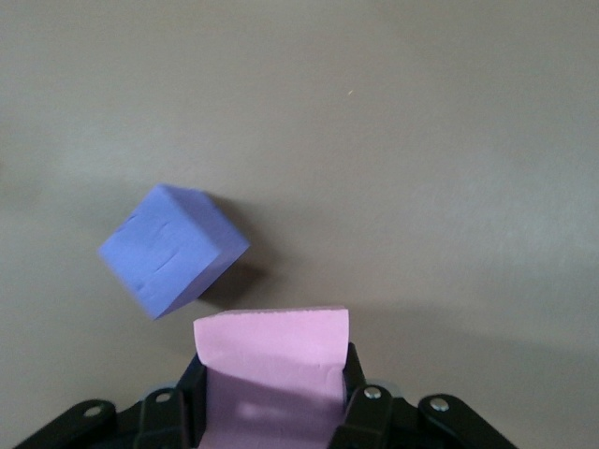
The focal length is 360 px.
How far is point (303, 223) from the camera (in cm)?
26.6
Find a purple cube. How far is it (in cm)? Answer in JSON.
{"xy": [173, 247], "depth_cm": 21.3}
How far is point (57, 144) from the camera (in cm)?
29.8
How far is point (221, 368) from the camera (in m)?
0.133
